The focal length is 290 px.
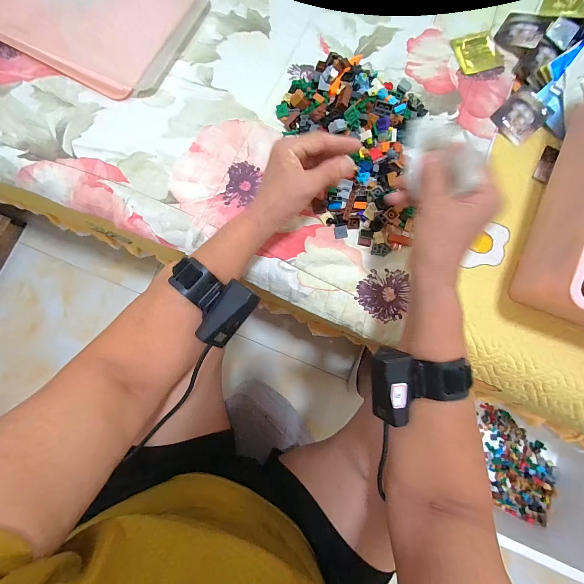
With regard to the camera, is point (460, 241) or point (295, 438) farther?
point (295, 438)

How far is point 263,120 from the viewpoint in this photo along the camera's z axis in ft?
1.358

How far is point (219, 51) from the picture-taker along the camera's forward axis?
0.429 metres

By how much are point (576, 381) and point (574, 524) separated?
62.5 centimetres

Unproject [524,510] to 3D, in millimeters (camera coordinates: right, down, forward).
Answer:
(588, 552, 734)

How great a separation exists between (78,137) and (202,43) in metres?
0.225

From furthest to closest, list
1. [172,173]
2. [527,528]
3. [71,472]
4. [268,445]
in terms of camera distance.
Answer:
[527,528] → [268,445] → [172,173] → [71,472]

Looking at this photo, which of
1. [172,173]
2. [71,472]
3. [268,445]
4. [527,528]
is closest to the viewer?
[71,472]

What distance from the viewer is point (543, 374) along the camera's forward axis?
378mm

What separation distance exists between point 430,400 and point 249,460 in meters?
0.390

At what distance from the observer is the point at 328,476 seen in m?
0.404

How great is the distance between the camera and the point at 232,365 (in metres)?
0.809

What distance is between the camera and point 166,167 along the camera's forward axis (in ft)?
1.299

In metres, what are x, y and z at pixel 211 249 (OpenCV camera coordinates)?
(-0.084, -0.044, 0.305)

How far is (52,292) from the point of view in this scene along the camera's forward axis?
83.8 cm

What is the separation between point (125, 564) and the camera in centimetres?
18.7

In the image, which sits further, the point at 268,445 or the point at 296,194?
the point at 268,445

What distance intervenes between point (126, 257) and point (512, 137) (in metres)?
0.921

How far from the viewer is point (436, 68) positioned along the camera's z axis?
1.407ft

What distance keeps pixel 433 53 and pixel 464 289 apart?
0.356 meters

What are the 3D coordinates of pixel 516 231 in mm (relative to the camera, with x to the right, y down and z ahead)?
(306, -83, 396)

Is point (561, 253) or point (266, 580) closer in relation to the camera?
point (266, 580)

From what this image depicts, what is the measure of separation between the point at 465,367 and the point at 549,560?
0.705 m
